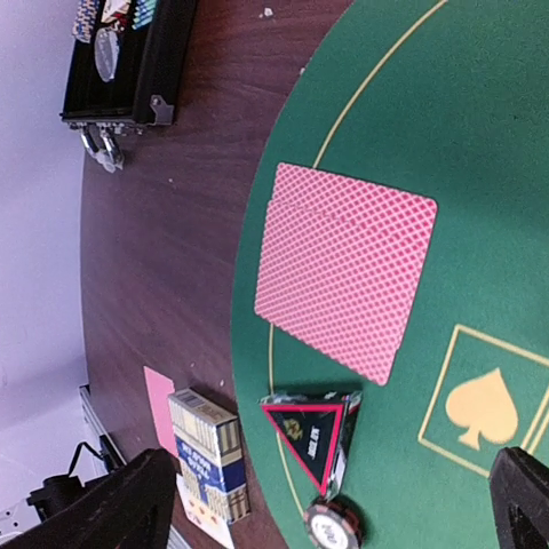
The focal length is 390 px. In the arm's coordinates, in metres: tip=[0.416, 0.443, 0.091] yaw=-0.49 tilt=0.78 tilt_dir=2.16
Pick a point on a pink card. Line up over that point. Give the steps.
Pink card: pixel (157, 403)
Spot straight below the gripper: (447, 397)
Error right in the picture ≈ -0.284 m
Error up in the picture ≈ -0.087 m
Picture right, in the arm's axes = (cos(yaw), sin(yaw)) = (cos(-0.49), sin(-0.49)) = (0.882, -0.471)
Picture up, in the arm's axes = (-sin(yaw), cos(yaw)) = (0.471, 0.882)
Move = error right × picture right + error up × picture up = -0.284 × (0.882, -0.471) + (-0.087) × (0.471, 0.882) = (-0.291, 0.057) m
New position = tip + move = (0.416, 0.443) + (-0.291, 0.057) = (0.125, 0.500) m
Distance to move = √((-0.291)² + 0.057²) = 0.297 m
Lined up before the move (within 0.02 m)? 0.297 ≥ 0.02, so no
